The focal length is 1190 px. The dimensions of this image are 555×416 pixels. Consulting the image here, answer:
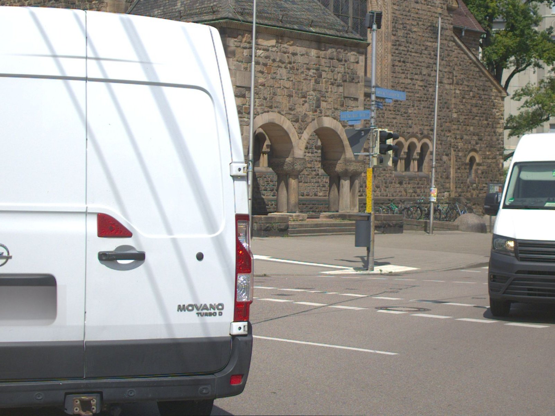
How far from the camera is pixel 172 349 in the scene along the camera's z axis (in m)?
6.40

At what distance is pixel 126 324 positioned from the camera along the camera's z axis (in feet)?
20.6

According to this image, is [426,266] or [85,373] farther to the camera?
[426,266]

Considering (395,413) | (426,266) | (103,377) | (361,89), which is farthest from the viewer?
(361,89)

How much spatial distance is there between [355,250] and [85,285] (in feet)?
83.1

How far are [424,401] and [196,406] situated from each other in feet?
9.95

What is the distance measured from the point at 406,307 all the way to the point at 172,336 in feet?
35.0

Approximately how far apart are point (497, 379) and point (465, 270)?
16.9m

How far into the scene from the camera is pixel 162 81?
6458 mm

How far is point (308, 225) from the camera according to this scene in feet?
125

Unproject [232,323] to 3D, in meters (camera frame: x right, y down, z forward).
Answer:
(-0.25, 0.63, 6.56)

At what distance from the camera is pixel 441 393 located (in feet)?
30.8

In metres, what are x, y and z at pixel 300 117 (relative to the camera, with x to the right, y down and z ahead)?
(0.76, -3.00, 39.47)

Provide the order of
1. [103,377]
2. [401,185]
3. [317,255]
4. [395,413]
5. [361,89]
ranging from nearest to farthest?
1. [103,377]
2. [395,413]
3. [317,255]
4. [361,89]
5. [401,185]

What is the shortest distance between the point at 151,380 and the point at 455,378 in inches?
178

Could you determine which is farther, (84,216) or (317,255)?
(317,255)

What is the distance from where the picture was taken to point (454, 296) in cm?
1868

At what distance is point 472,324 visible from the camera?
48.1ft

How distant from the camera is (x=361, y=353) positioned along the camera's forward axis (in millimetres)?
11589

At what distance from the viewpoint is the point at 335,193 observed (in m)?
52.0

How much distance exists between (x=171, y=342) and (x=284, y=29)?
33.0 metres

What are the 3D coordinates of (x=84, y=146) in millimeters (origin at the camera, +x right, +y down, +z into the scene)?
(-1020, -325, 6254)
